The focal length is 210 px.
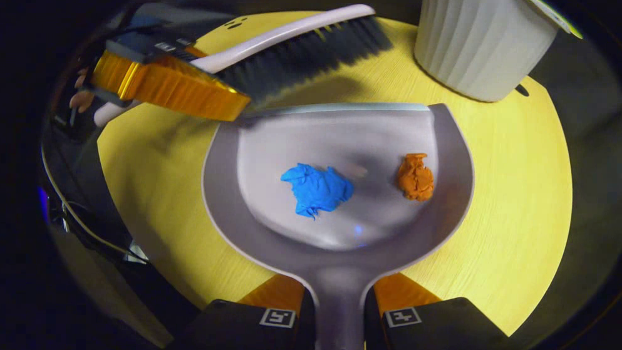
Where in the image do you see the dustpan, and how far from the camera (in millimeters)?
(336,149), 171 millimeters

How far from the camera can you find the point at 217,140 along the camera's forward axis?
0.536ft

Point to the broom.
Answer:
(305, 46)

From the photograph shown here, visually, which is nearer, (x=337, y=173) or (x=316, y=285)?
(x=316, y=285)

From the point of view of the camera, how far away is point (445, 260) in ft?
0.415

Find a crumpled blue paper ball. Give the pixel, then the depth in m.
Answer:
(316, 188), 0.164 m

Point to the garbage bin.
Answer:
(480, 43)

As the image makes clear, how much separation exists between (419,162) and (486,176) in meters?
0.084

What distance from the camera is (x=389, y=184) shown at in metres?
0.158

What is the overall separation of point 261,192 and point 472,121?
0.248 metres

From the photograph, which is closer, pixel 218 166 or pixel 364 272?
pixel 364 272

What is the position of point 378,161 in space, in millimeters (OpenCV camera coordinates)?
(57, -13, 163)

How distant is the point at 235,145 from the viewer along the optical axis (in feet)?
0.599

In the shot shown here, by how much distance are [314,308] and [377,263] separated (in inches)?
2.33

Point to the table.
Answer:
[517, 180]

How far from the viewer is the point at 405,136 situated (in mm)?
160

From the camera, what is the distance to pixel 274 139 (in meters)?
0.182

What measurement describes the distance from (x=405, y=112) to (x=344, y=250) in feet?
0.477

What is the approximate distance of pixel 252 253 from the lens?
0.400 ft

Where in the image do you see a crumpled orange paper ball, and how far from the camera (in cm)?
[416,177], 14.5 cm

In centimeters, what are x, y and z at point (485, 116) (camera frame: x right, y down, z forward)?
(21.3, -8.4, 16.9)

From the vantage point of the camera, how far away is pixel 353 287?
100 mm
